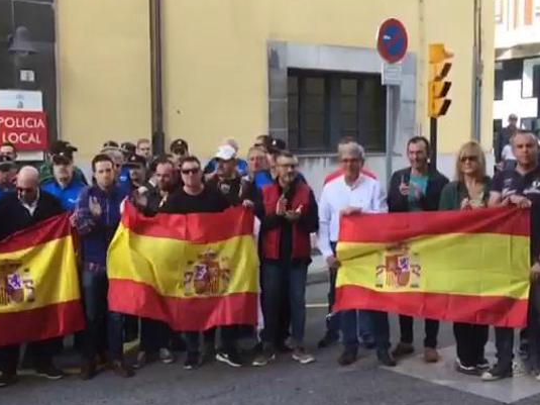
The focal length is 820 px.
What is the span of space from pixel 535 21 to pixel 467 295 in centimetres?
3615

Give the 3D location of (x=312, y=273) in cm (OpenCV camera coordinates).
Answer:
(57, 96, 1110)

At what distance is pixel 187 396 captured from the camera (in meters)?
5.89

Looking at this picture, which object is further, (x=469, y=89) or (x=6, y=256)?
(x=469, y=89)

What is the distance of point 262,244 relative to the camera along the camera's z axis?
273 inches

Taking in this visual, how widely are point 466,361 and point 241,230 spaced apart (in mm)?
2053

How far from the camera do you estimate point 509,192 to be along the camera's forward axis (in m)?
6.18

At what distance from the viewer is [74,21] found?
12.2 m

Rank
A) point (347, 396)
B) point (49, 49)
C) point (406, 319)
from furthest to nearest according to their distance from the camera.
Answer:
point (49, 49), point (406, 319), point (347, 396)

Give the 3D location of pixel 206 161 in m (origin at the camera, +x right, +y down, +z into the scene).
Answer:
(-1.07, -0.70, 13.79)

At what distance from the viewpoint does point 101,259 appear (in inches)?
256

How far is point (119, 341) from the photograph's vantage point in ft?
21.4

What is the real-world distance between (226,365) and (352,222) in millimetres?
1568

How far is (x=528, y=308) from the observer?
6.20 metres

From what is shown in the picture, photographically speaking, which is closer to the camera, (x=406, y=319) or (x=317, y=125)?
(x=406, y=319)

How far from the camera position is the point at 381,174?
1631 cm

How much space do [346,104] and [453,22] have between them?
314 centimetres

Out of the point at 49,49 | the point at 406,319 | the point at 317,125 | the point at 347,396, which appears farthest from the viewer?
the point at 317,125

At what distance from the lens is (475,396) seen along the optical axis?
5.85m

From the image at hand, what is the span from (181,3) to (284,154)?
708 cm

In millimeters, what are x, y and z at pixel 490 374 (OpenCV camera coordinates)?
(1651, 1289, 6204)

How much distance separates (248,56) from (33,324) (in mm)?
8848
